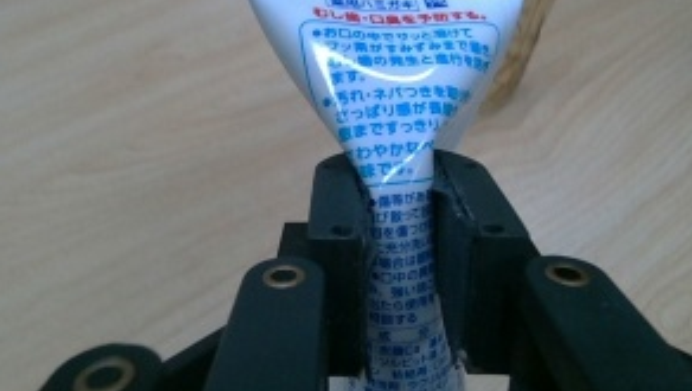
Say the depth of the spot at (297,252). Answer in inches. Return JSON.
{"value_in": 3.3}
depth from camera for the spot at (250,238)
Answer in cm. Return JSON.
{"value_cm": 25.8}
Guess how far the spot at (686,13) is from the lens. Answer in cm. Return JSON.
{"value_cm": 33.6}
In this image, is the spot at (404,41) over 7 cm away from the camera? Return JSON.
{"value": true}
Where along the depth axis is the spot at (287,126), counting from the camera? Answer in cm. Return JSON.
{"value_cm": 29.3}
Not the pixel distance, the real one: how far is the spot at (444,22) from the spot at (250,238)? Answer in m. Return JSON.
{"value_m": 0.176}
